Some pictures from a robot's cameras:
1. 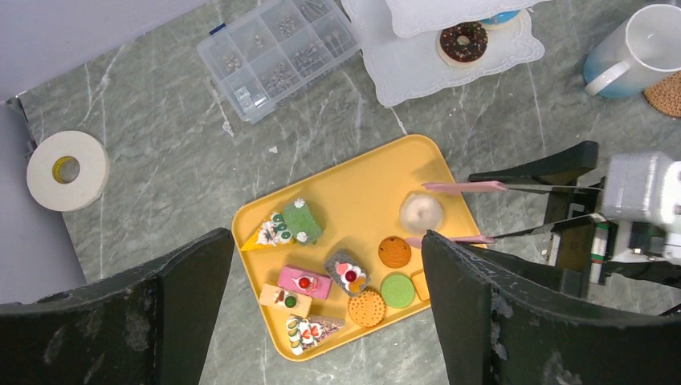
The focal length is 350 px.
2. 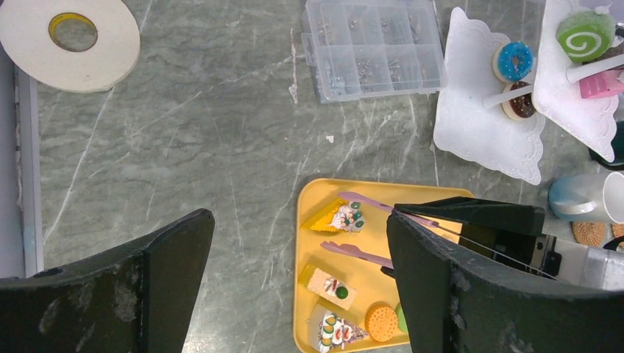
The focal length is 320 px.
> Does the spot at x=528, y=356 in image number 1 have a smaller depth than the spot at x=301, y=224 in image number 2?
Yes.
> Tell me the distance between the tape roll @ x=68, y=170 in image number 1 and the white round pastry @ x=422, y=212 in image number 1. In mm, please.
520 mm.
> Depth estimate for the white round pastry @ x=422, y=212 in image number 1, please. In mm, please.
453 mm.
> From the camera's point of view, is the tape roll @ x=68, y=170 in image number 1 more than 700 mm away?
No.
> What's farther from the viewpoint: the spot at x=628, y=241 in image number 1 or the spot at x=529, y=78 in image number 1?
The spot at x=529, y=78 in image number 1.
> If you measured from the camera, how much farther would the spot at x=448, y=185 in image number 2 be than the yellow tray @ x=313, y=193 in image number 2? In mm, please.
90 mm.
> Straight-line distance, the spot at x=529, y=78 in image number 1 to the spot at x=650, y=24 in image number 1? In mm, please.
140 mm.
